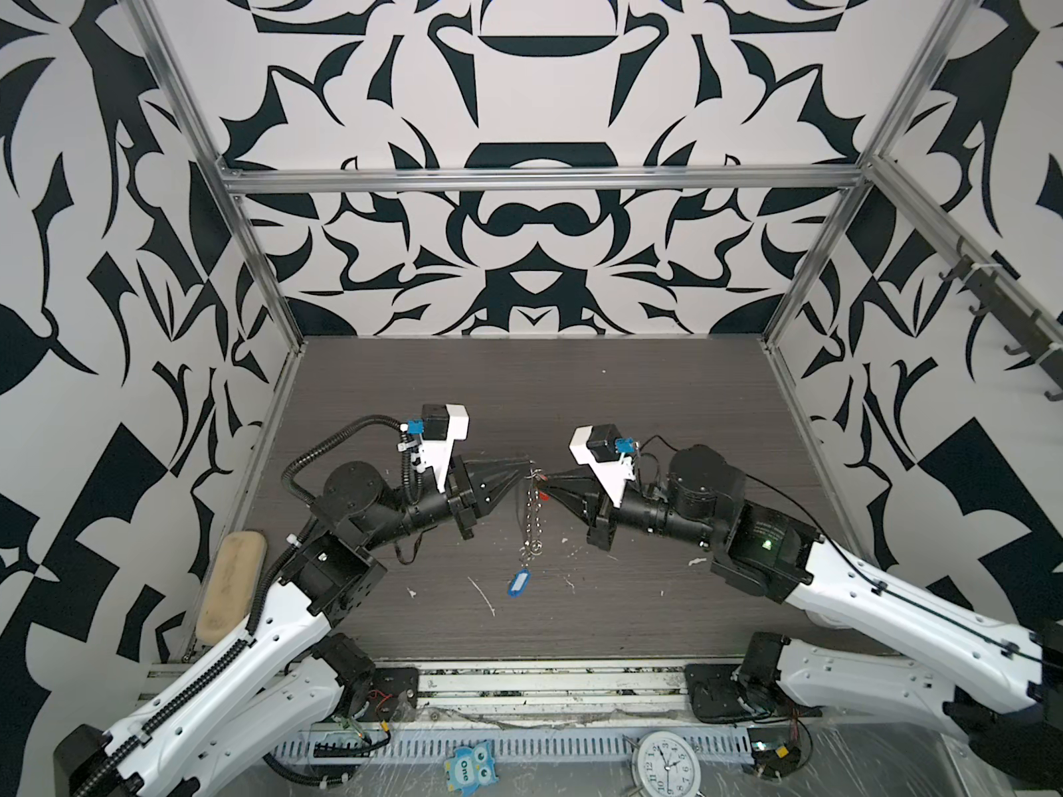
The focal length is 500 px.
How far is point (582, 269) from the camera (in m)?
1.16
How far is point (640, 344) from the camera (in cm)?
125.1
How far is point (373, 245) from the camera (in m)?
1.08
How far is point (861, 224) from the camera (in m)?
0.99
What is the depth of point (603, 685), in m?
0.76
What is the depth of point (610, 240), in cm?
108.4
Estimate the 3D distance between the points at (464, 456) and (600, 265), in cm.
69.5
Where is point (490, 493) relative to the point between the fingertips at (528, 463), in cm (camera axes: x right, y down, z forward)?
-4.5, 3.5, -0.1
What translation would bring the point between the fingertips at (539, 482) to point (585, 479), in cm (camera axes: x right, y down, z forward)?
5.1, -1.2, -4.6
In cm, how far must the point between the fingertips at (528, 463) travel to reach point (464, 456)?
7.6
